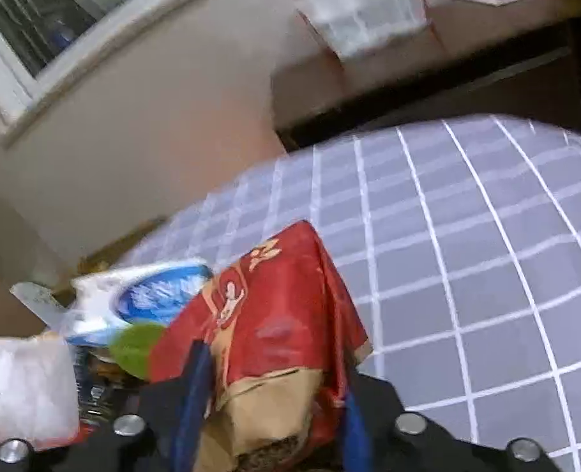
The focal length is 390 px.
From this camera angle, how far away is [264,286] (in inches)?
4.77

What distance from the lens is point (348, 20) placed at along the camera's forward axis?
716 mm

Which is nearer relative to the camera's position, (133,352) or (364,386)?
(364,386)

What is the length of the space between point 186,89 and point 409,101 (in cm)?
64.6

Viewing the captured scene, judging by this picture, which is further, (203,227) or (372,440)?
(203,227)

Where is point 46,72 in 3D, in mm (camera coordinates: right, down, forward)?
(-810, -564, 1057)

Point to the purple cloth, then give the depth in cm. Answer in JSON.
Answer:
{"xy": [549, 271], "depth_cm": 16.2}

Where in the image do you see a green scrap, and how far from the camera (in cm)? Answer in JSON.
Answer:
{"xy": [134, 348], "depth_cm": 20.3}

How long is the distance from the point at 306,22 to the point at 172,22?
0.349 meters

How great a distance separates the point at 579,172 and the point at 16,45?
1.498 meters

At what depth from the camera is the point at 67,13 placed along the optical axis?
3.220ft

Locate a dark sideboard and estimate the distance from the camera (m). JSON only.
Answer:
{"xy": [453, 67], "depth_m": 0.578}

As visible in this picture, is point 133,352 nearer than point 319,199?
Yes

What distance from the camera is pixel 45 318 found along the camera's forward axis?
1.081 m

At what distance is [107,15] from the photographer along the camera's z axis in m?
1.007

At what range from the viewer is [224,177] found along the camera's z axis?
46.33 inches

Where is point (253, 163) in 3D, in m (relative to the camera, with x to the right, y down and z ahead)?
(-0.107, -0.216, 1.150)

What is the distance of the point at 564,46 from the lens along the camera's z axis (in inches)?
21.29

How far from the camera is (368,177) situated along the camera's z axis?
292 mm

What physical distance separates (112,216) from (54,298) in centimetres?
35.7
